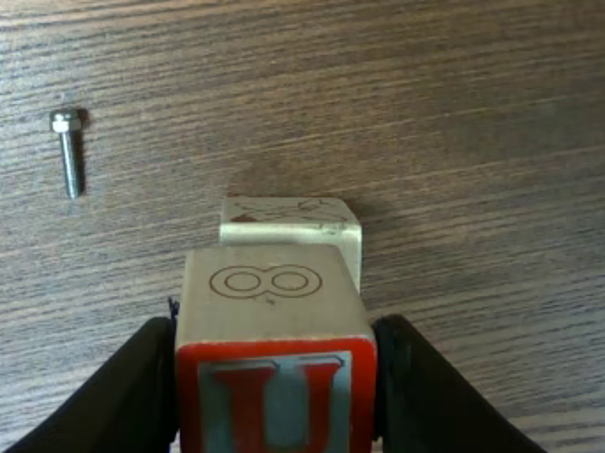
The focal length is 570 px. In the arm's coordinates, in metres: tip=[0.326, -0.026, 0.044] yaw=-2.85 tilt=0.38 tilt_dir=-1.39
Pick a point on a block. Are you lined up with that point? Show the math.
Block: pixel (274, 342)
Going straight down, the gripper lands at: (278, 345)
Offset right in the image ~ -0.001 m
Offset up in the image ~ 0.007 m
Image right, in the arm's axes = (cos(yaw), sin(yaw)) = (cos(-2.85), sin(-2.85)) = (-0.958, -0.287)
Image up, in the arm's axes = (-sin(yaw), cos(yaw)) = (0.287, -0.958)
Move = offset right * image right + offset up * image up = -0.001 * (-0.958, -0.287) + 0.007 * (0.287, -0.958) = (0.003, -0.006) m
Target = tip + move = (0.326, -0.026) + (0.003, -0.006) = (0.329, -0.032) m
Length of the move = sqrt(0.003**2 + (-0.006)**2) = 0.007 m
Lined up (within 0.02 m)? 0.007 < 0.02, so yes
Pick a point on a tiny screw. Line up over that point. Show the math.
Tiny screw: pixel (66, 117)
Going straight down, the gripper lands at: (278, 345)
Offset right in the image ~ -0.051 m
Offset up in the image ~ 0.036 m
Image right, in the arm's axes = (cos(yaw), sin(yaw)) = (cos(-2.85), sin(-2.85)) = (-0.958, -0.287)
Image up, in the arm's axes = (-sin(yaw), cos(yaw)) = (0.287, -0.958)
Move = offset right * image right + offset up * image up = -0.051 * (-0.958, -0.287) + 0.036 * (0.287, -0.958) = (0.059, -0.020) m
Target = tip + move = (0.326, -0.026) + (0.059, -0.020) = (0.385, -0.046) m
Length of the move = sqrt(0.059**2 + (-0.020)**2) = 0.062 m
Lined up before the move (within 0.02 m)? 0.062 >= 0.02, so no
